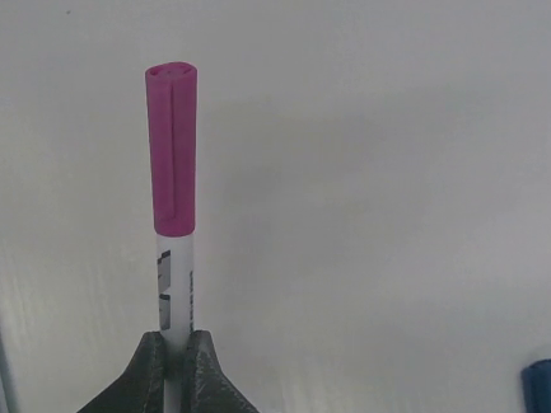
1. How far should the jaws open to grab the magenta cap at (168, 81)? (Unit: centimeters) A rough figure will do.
1 centimeter
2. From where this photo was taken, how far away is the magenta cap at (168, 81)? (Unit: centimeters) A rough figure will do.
11 centimeters
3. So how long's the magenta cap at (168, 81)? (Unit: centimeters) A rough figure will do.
4 centimeters
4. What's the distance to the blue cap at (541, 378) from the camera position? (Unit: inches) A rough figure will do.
8 inches
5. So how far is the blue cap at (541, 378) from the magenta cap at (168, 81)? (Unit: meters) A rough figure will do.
0.20 meters
